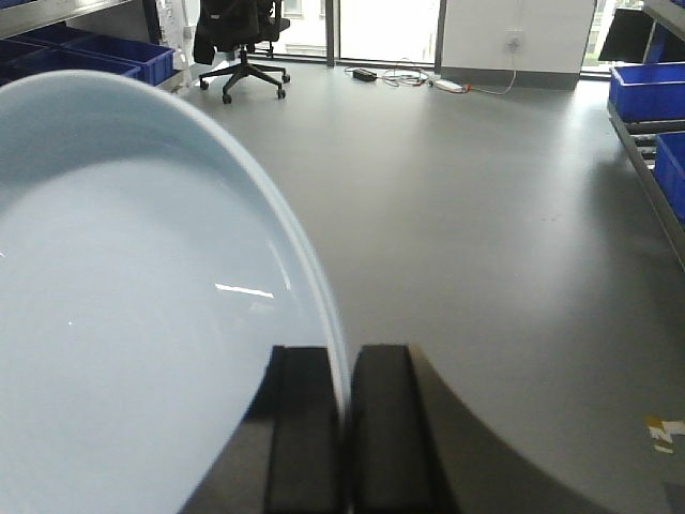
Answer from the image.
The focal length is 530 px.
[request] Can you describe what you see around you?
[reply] A smooth, pale, rounded object fills the left side of the view, with dark gripper fingers at the bottom. Beyond it is an open grey floor with shelves of blue bins on both sides. At the far end there are a black office chair, some cables on the floor and tall windows.
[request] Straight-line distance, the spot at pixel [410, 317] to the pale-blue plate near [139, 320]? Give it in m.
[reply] 1.53
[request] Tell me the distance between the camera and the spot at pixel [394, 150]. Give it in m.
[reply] 2.81
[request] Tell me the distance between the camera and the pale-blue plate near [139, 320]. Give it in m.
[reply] 0.17
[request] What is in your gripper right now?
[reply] A pale, smooth plate or dish, seemingly held by its edge.
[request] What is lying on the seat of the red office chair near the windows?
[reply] The office chair there is black, not red.
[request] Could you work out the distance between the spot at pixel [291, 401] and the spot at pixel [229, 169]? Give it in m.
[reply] 0.07
